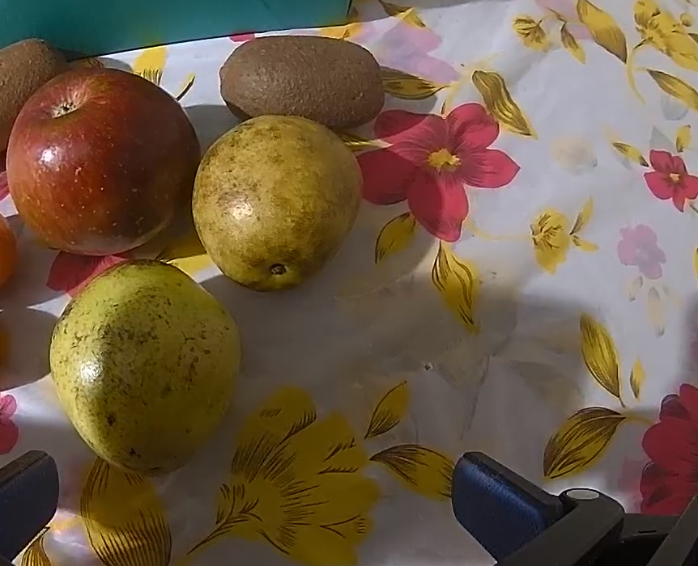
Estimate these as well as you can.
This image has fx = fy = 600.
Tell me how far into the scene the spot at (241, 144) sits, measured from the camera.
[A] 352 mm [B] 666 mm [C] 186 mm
[C]
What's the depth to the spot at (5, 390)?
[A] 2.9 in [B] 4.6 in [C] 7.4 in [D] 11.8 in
[C]
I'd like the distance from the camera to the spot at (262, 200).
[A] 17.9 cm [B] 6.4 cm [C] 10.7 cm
[A]
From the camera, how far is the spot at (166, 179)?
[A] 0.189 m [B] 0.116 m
[A]
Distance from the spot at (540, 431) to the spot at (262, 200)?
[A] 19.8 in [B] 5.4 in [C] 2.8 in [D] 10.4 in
[B]
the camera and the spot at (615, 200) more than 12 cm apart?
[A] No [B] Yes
[B]
